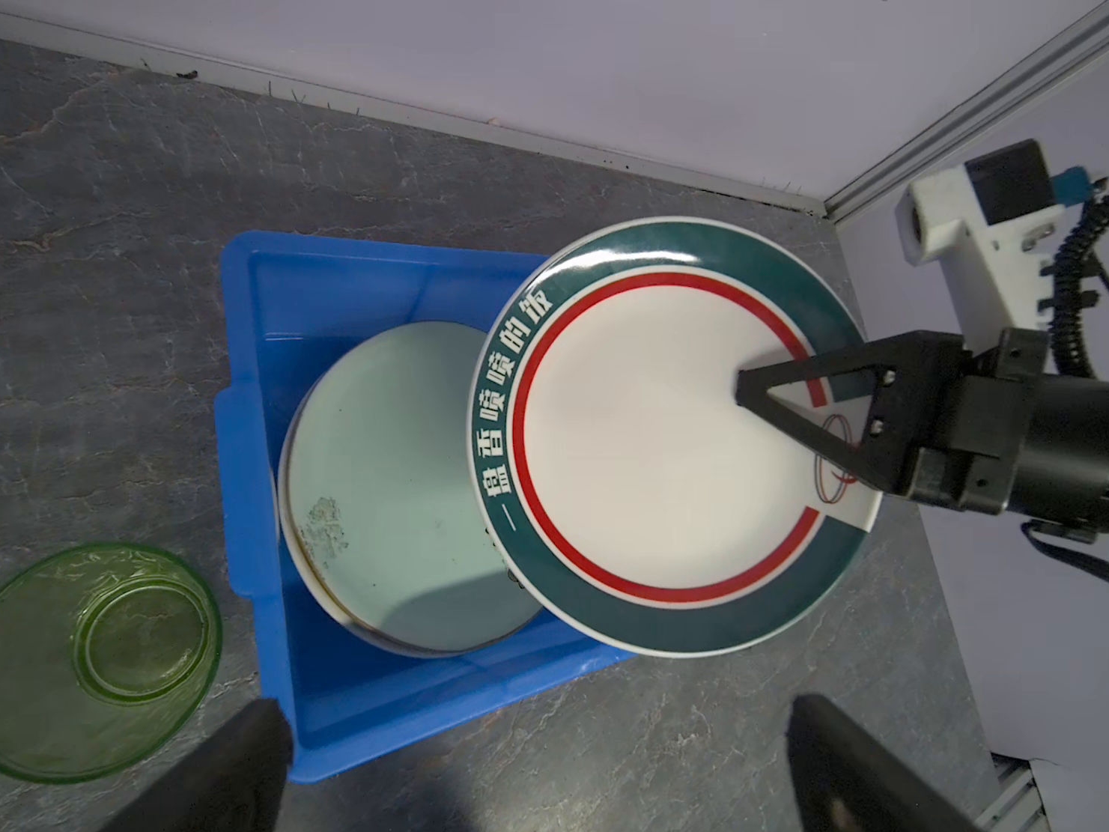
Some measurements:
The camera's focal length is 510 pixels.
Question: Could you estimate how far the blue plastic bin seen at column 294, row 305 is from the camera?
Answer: That's 0.300 m.

